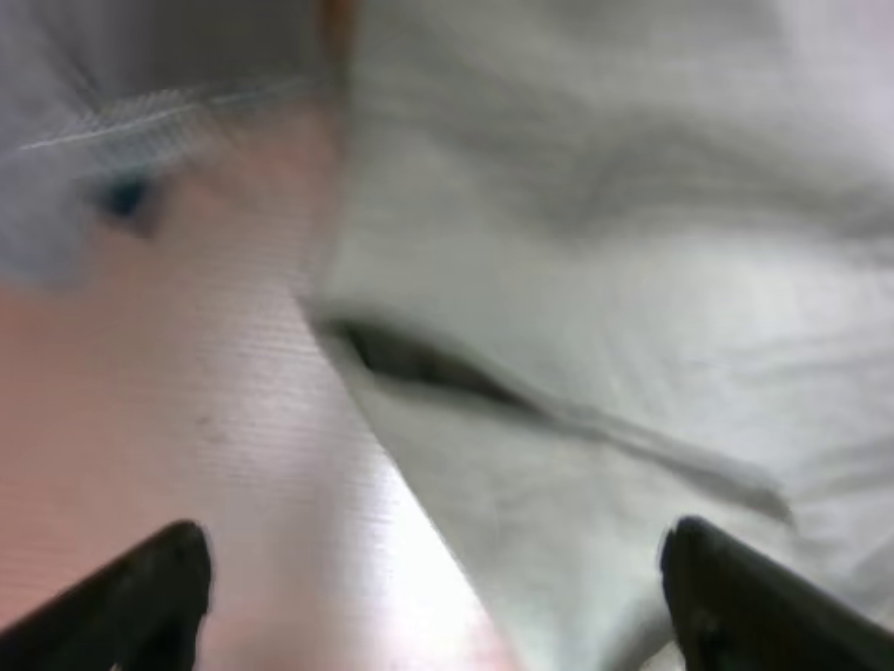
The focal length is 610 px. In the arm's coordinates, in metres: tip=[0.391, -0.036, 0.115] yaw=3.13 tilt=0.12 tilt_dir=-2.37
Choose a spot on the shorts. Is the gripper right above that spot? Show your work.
Shorts: at (677, 280)
Going straight down, the gripper lands at: (405, 304)
Error right in the picture ≈ 0.096 m
Error up in the picture ≈ 0.008 m
Picture right, in the arm's axes = (cos(yaw), sin(yaw)) = (cos(3.13), sin(3.13)) = (-1.000, 0.012)
Picture up, in the arm's axes = (-sin(yaw), cos(yaw)) = (-0.012, -1.000)
Move = error right · picture right + error up · picture up = 0.096 · (-1.000, 0.012) + 0.008 · (-0.012, -1.000) = (-0.096, -0.007) m
Target = tip + move = (0.391, -0.036) + (-0.096, -0.007) = (0.295, -0.043) m
Distance to move = √((-0.096)² + (-0.007)²) = 0.096 m
Lined up (within 0.02 m)? 0.096 ≥ 0.02, so no
